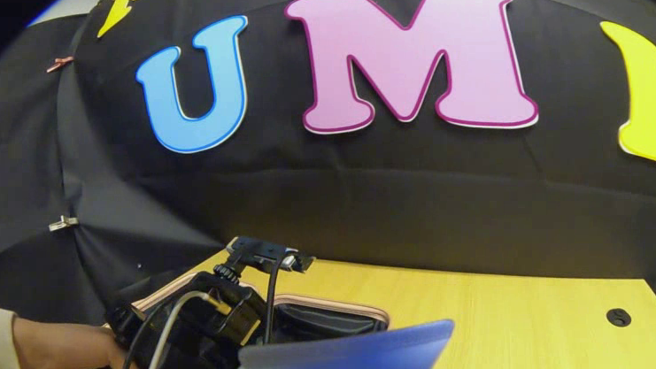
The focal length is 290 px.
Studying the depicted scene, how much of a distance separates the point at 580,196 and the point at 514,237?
14.9 centimetres

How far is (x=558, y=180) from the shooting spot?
33.9cm

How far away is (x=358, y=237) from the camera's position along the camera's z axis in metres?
0.533

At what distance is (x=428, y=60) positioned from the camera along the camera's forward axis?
357 millimetres

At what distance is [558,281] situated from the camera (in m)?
0.387

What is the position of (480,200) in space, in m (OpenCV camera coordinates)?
(0.241, 0.019, 0.407)

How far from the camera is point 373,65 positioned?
38.8cm

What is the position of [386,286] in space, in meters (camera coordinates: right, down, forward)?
(0.113, 0.222, 0.508)

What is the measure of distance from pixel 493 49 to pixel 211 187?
0.606 meters

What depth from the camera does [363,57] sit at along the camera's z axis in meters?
0.389

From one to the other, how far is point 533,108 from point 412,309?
16.49 inches

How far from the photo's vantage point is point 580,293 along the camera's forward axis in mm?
333

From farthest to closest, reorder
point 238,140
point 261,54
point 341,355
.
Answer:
point 238,140, point 261,54, point 341,355

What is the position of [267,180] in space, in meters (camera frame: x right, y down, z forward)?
(-0.115, -0.012, 0.538)

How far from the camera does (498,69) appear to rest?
1.059 feet

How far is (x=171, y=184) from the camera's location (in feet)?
2.058

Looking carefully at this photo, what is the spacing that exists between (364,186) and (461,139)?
0.182 m

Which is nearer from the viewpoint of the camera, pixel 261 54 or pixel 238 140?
pixel 261 54

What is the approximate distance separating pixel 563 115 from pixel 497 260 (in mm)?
320

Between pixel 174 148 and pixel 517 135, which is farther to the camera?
pixel 174 148

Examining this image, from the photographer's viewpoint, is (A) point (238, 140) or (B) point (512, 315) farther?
(A) point (238, 140)

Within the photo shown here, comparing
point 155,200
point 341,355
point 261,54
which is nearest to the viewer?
point 341,355

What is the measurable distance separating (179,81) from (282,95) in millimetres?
255
